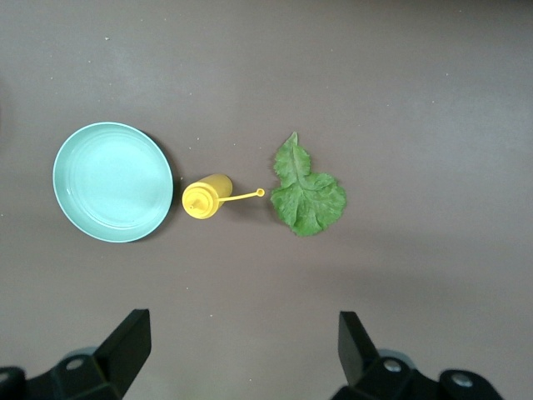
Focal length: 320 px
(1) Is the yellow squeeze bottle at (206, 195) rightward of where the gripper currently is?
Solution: no
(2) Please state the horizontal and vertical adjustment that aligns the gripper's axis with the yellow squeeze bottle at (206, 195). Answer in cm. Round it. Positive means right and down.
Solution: (-6, -4)
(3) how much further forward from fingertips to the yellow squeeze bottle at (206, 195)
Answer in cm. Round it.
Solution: 24
